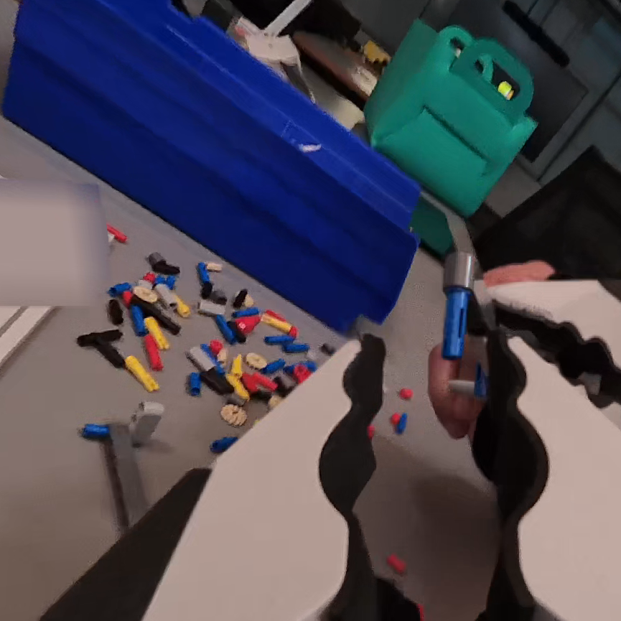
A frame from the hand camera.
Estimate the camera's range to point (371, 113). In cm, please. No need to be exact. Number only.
150
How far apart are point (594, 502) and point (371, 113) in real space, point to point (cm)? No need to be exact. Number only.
151
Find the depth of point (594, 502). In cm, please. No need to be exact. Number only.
8
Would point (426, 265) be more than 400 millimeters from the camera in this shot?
Yes.
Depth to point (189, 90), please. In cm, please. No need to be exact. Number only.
43
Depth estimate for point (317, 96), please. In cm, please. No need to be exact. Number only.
150
